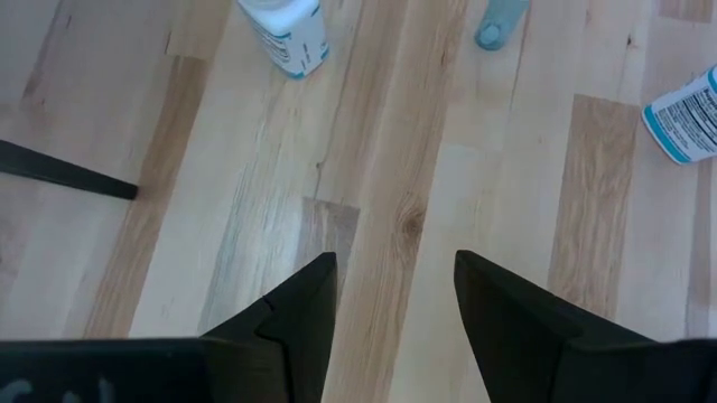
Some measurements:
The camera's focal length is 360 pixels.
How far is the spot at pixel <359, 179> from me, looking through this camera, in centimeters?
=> Around 25.1 centimeters.
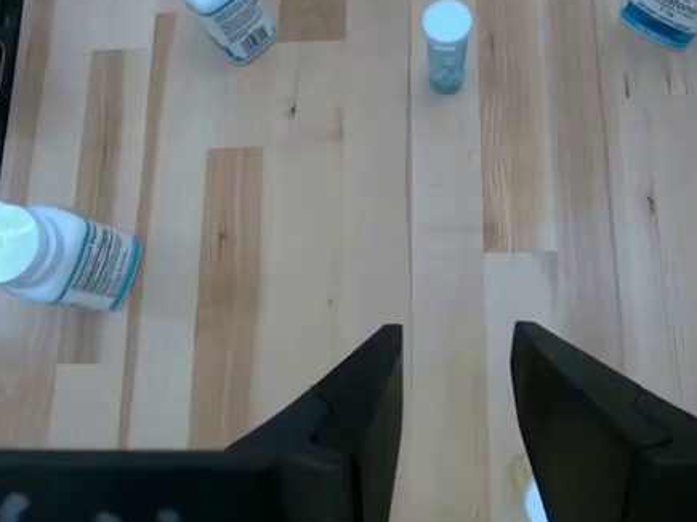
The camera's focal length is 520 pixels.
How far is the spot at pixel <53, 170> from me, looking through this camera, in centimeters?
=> Around 36.9 centimeters.
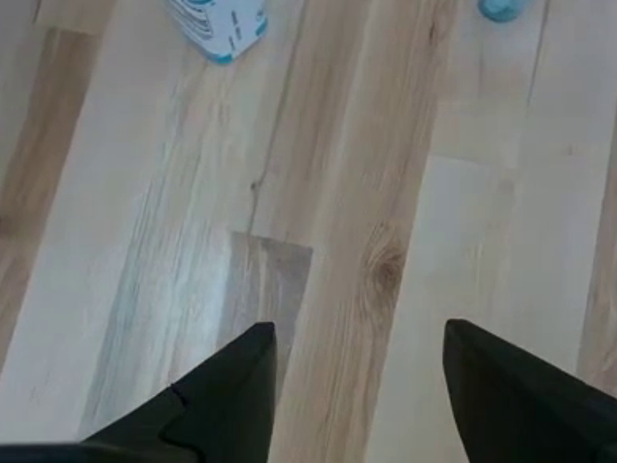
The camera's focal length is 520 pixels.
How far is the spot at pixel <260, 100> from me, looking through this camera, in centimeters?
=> Around 26.1 centimeters.
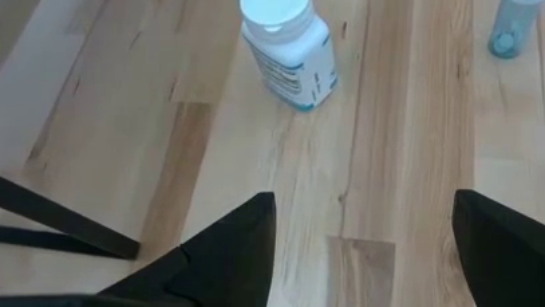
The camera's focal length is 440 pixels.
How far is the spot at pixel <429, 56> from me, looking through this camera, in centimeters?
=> Around 29.2 centimeters.
